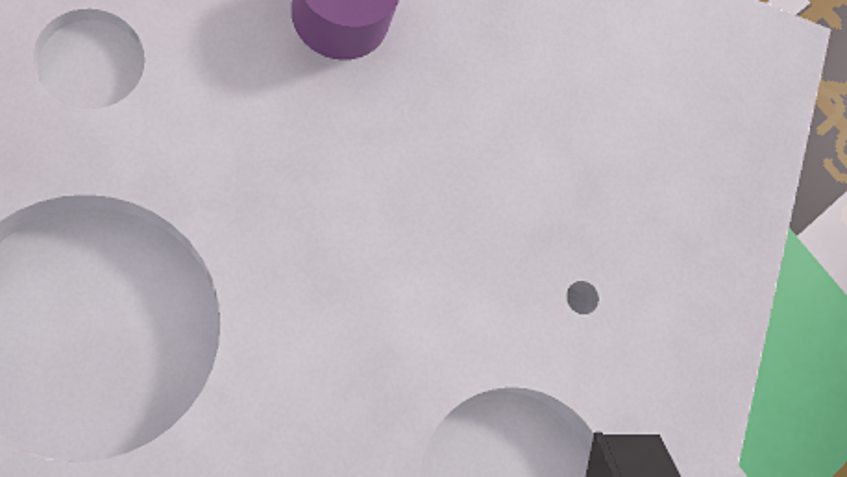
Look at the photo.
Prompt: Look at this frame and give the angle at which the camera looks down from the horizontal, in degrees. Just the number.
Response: 70

